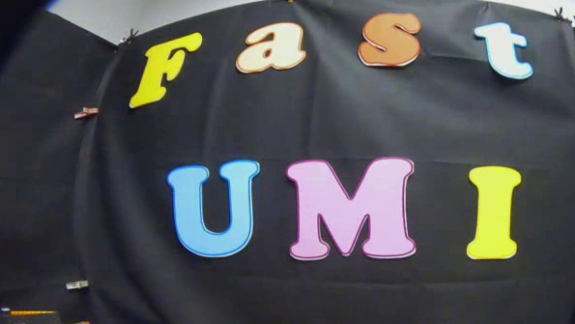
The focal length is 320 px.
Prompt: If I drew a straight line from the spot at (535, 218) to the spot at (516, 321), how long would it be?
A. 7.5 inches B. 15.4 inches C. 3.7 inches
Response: B

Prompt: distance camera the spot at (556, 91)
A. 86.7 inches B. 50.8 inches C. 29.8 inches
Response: C

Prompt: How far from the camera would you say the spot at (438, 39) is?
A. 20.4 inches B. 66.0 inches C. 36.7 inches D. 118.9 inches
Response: C

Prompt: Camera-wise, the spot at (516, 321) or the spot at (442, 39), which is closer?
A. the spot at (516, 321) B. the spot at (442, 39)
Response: A

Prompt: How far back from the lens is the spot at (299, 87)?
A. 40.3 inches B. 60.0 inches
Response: A

